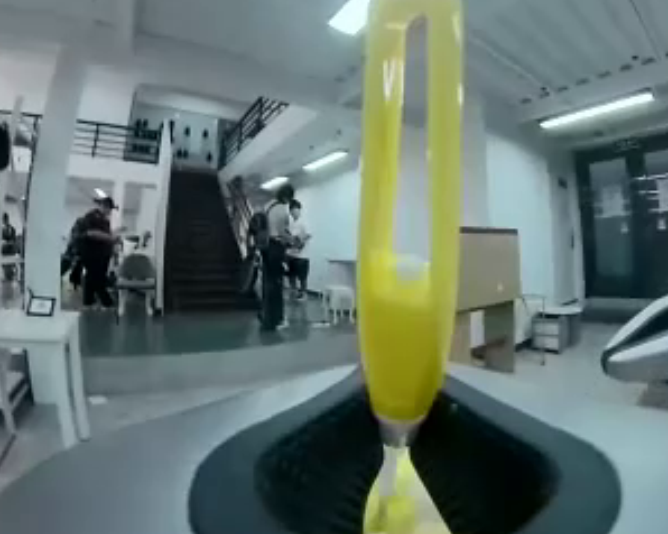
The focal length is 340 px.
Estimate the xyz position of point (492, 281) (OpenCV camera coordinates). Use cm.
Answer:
(129.1, 15.2, 262.1)

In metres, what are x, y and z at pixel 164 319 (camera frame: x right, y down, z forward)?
(-2.015, 0.667, 3.974)

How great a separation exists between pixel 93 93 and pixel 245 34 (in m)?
6.242

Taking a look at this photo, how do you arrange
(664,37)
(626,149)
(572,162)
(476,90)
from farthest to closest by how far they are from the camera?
(572,162), (626,149), (476,90), (664,37)

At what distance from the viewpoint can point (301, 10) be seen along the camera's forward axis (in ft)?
6.805

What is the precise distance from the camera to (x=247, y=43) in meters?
2.542

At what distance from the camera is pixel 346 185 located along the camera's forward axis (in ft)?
17.193

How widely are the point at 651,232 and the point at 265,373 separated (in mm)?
5360

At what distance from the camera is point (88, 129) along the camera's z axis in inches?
247.98

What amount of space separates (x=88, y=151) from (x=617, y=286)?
10.271m

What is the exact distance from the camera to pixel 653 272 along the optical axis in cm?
367.5

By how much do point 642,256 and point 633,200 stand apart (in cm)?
85.8

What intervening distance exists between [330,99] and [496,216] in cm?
216.1

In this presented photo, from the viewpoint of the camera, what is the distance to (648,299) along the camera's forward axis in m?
3.754

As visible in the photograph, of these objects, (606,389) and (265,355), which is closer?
(606,389)

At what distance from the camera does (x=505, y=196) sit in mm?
3386

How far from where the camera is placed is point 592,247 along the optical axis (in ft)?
14.497

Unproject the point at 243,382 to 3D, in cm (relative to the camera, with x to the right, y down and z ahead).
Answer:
(-81.5, 104.0, 304.2)

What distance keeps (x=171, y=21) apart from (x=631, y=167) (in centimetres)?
599.4

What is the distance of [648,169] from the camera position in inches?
138.55

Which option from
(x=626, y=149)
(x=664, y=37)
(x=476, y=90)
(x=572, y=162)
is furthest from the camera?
(x=572, y=162)

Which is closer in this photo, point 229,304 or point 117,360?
point 117,360

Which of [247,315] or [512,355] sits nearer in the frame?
[512,355]
